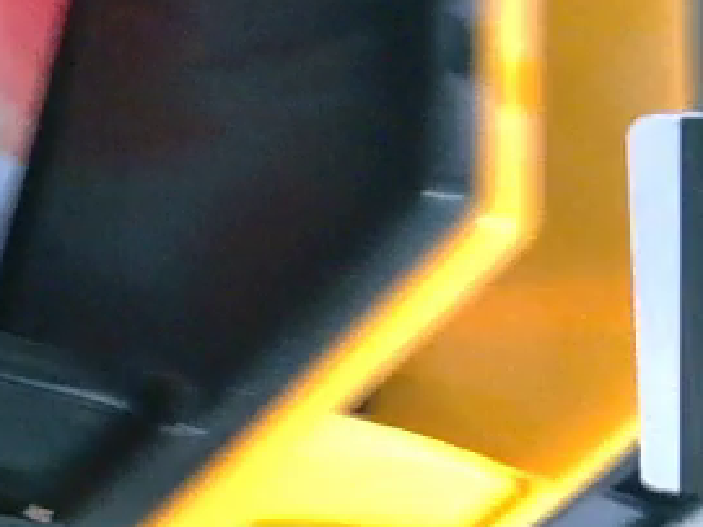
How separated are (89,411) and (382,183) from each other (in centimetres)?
3.9

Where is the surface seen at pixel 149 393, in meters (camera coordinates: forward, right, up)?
(0.111, -0.022, -0.014)

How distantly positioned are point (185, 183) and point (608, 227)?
12.8 centimetres

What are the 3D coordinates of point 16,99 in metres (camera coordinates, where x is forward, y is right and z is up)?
(0.132, -0.044, 0.022)

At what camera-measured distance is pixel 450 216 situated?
4.42 inches

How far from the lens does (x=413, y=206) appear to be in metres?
0.109

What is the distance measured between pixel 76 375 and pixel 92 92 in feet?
0.153

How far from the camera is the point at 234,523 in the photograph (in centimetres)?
13.7

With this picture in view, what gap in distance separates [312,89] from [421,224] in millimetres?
21

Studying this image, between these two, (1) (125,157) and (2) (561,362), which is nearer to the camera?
(1) (125,157)

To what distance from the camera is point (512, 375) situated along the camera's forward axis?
0.226m

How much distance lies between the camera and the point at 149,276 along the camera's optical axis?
121 mm

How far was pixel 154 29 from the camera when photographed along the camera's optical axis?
0.131m

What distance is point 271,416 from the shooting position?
4.77 inches

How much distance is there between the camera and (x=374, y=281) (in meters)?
0.113

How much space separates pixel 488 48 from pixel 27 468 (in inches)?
2.71

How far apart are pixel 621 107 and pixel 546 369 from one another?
2.31 inches

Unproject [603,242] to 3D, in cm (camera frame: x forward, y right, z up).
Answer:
(22.7, 5.2, 0.4)

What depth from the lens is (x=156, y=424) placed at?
0.362ft

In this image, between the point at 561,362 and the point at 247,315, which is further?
the point at 561,362
